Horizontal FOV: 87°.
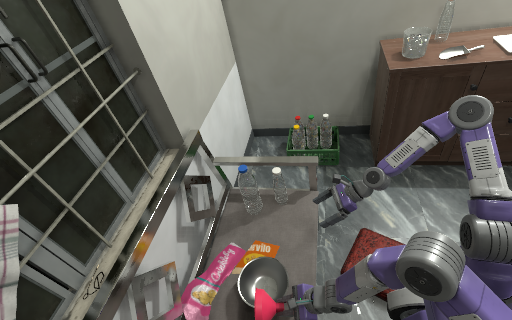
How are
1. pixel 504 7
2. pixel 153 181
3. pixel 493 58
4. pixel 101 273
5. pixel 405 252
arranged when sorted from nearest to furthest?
pixel 405 252, pixel 101 273, pixel 153 181, pixel 493 58, pixel 504 7

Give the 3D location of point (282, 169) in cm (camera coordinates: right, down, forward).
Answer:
(21.7, 7.8, 222.8)

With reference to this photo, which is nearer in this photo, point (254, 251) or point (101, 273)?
point (101, 273)

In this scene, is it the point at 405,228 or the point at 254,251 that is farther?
the point at 405,228

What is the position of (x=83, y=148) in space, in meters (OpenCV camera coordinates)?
(-0.596, -0.040, 0.942)

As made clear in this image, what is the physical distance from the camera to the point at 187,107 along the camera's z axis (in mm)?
1395

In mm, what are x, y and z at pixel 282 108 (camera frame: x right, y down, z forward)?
(228, -442, 2339)

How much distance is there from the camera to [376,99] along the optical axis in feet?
6.528

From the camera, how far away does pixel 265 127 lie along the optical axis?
251.8cm

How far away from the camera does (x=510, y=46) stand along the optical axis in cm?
142.8

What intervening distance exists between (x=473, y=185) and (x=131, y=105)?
1234mm

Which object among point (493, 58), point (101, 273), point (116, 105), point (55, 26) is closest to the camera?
point (55, 26)

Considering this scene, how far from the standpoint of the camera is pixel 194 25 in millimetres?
1469

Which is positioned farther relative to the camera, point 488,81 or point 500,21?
point 500,21

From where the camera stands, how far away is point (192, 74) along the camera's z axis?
1446 mm

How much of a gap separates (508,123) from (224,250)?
1.804m

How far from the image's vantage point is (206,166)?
161.0 cm

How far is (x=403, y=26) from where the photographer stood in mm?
1738

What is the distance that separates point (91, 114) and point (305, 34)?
150.5cm

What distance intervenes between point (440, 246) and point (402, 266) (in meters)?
0.074

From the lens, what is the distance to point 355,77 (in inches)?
79.89

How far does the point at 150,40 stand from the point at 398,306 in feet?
4.917

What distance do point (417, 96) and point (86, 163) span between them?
1733 millimetres
